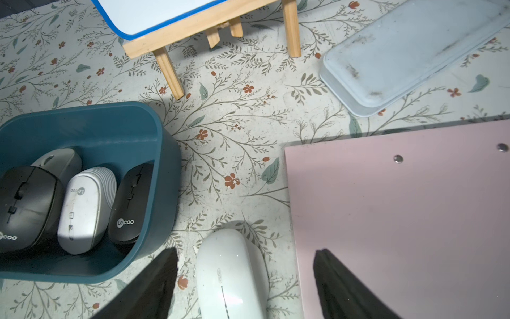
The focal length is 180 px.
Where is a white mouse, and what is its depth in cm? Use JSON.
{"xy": [231, 276], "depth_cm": 16.3}
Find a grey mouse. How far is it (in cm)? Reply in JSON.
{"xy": [59, 163], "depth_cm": 24.3}
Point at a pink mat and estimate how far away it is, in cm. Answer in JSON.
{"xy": [400, 220], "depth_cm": 16.8}
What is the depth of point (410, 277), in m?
0.157
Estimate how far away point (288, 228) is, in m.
0.197
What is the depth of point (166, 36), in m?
0.197
